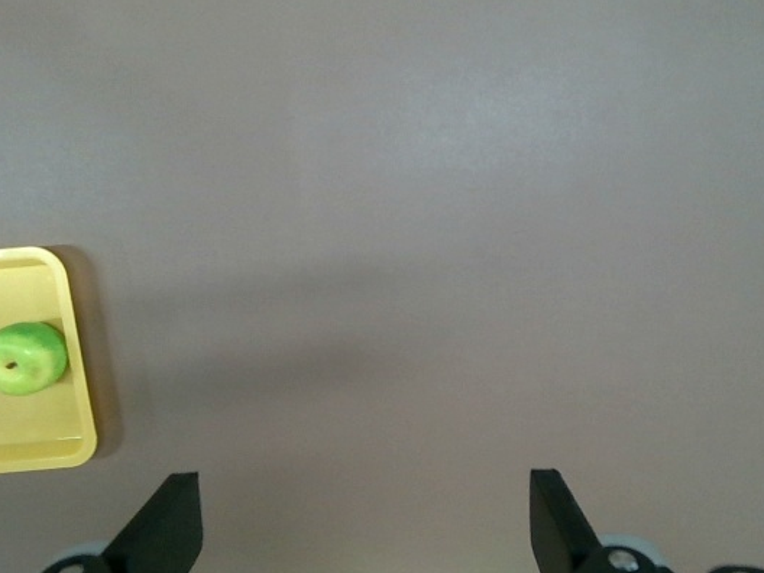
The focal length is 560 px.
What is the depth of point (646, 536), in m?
0.70
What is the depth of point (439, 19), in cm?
60.7
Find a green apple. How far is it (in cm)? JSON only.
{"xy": [25, 358], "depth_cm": 59.6}
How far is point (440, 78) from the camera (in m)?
0.62
